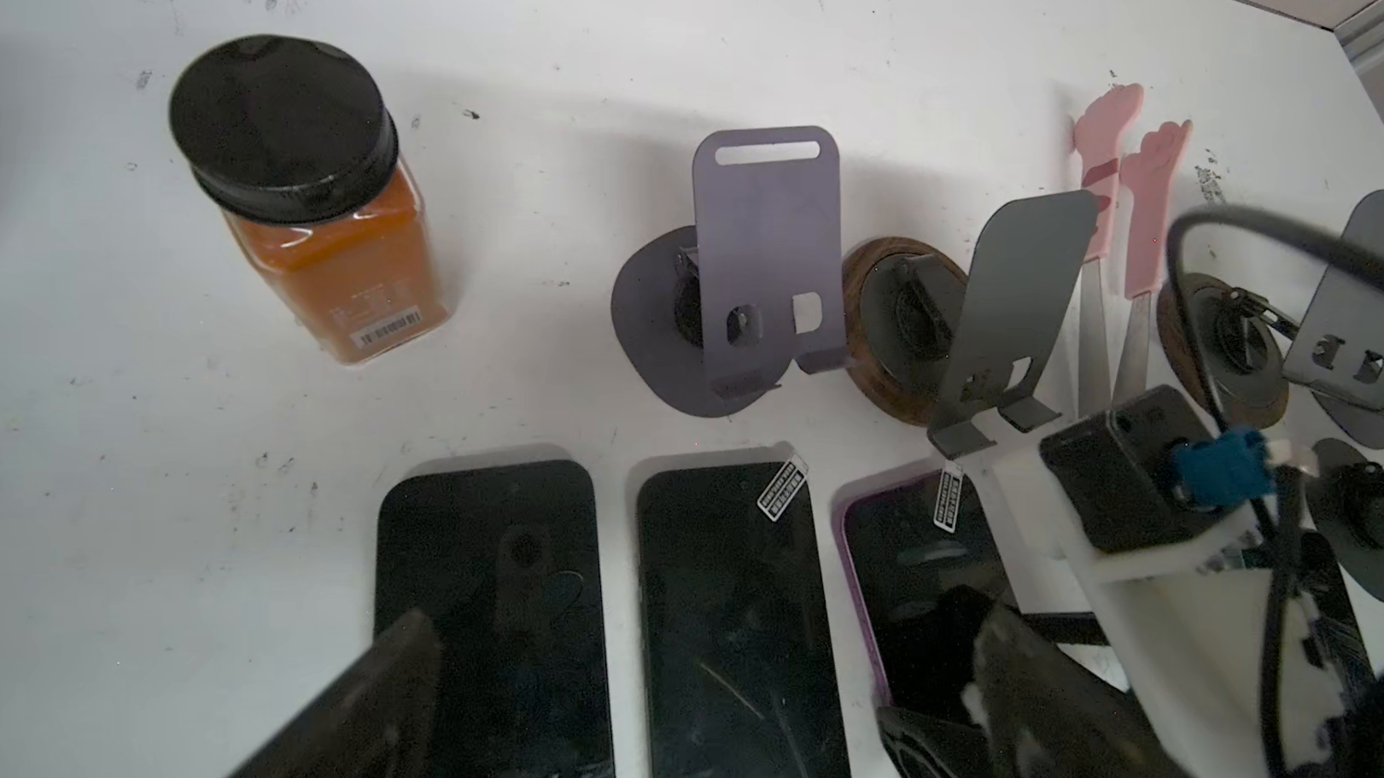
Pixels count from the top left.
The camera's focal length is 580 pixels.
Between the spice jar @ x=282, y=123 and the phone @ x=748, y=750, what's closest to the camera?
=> Pretty sure it's the spice jar.
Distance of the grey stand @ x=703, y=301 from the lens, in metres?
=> Approximately 0.194 m.
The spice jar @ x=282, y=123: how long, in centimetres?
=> Around 10.0 cm long.
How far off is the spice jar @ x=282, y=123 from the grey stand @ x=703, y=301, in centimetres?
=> Straight line: 12.1 cm.
